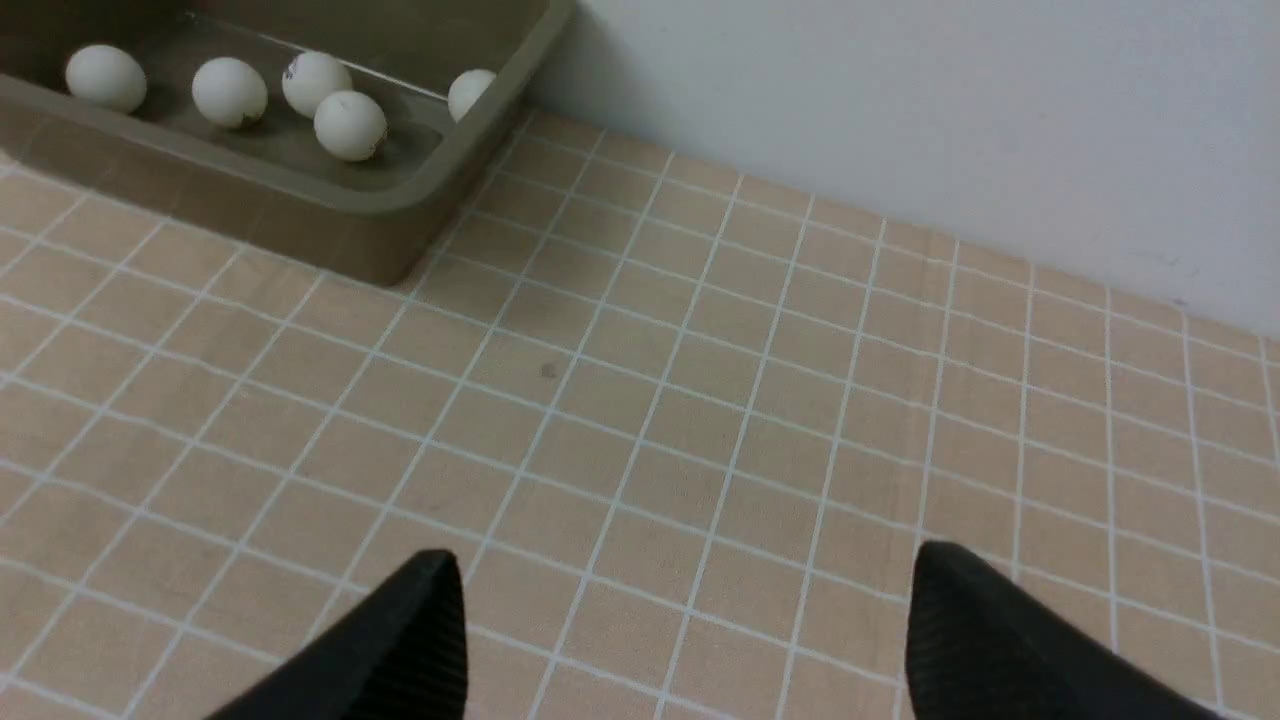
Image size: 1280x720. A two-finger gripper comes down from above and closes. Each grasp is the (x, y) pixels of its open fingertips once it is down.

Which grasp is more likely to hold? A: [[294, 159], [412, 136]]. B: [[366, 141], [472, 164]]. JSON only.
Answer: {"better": "A", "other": "finger_hits_object"}

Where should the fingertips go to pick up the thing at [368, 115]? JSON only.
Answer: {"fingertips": [[300, 130], [404, 158]]}

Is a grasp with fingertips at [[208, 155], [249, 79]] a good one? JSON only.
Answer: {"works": true}

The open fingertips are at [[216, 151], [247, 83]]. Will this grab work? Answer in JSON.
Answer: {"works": true}

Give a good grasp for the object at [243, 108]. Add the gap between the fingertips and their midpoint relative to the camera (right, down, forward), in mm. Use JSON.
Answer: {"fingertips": [[181, 124], [290, 109]], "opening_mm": 60, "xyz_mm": [-252, -155, 543]}

